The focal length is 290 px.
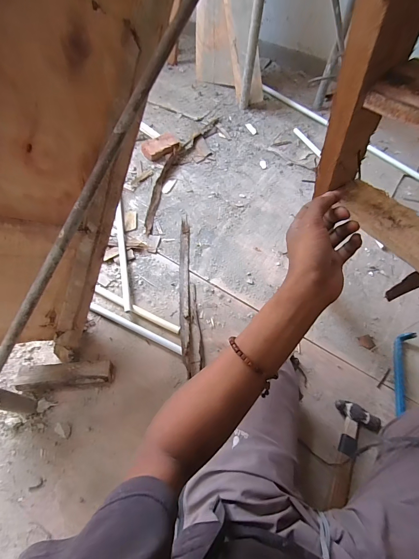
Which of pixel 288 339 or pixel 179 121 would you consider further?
pixel 179 121

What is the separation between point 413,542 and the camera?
1.383ft

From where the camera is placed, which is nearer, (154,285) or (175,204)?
(154,285)

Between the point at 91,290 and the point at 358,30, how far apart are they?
2.294ft

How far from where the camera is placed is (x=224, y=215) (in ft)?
3.73

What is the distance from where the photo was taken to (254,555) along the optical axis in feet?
1.33

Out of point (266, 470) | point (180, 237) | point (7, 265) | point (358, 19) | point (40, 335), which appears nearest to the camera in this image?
point (358, 19)

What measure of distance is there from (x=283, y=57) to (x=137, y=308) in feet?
5.79

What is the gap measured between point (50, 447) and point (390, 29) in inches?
37.50

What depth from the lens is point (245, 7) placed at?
4.057 feet

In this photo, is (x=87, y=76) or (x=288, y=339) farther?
(x=87, y=76)

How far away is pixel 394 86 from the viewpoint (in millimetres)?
281

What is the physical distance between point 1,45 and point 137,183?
75.3cm

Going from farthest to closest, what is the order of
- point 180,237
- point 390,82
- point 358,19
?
point 180,237, point 390,82, point 358,19

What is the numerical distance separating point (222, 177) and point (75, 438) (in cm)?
105.6

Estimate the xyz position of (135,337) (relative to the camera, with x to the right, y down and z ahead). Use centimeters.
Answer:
(-22.0, 17.3, 87.2)

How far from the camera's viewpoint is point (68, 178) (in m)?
0.63

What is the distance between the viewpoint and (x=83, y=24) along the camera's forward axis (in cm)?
50.8

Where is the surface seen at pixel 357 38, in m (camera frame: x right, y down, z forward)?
(0.133, -0.218, 0.265)

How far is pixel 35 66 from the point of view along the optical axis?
0.50 metres

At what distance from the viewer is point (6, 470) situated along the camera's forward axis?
693 millimetres

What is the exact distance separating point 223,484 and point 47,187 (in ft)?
2.13

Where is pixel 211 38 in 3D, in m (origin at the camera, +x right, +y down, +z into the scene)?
(0.009, -1.236, 1.501)
